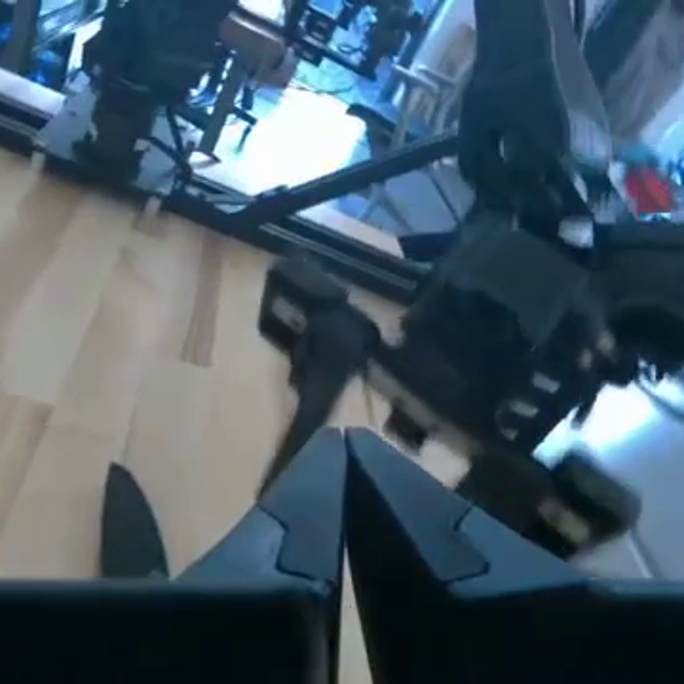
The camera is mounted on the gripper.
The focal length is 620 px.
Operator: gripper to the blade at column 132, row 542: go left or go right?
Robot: Left
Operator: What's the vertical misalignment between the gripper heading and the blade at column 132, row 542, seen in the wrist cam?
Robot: Down: 13.5 cm
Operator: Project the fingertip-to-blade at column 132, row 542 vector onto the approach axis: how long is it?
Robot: About 15.2 cm
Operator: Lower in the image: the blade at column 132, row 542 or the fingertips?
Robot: The blade at column 132, row 542
